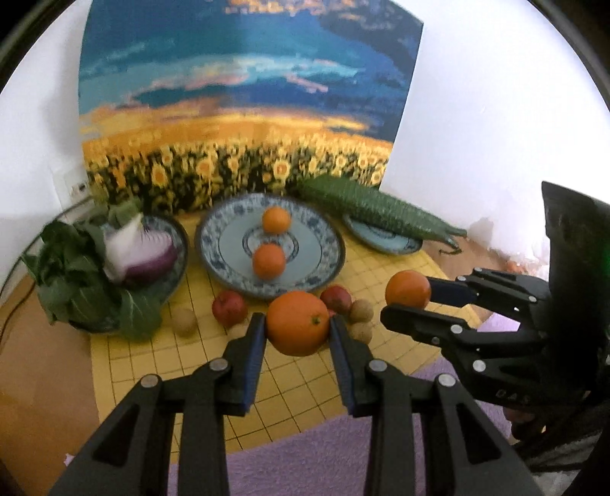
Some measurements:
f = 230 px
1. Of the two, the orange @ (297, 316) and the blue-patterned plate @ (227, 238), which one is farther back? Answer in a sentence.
As for the orange @ (297, 316) and the blue-patterned plate @ (227, 238), the farther away is the blue-patterned plate.
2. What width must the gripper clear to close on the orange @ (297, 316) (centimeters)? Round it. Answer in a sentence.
In reality, the orange @ (297, 316) is 3 cm wide.
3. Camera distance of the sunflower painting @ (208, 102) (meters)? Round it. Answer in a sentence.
Measured from the camera, the sunflower painting @ (208, 102) is 0.22 m away.
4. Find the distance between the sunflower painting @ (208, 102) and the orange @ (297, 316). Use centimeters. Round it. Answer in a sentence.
The vector from the sunflower painting @ (208, 102) to the orange @ (297, 316) has a length of 26 cm.
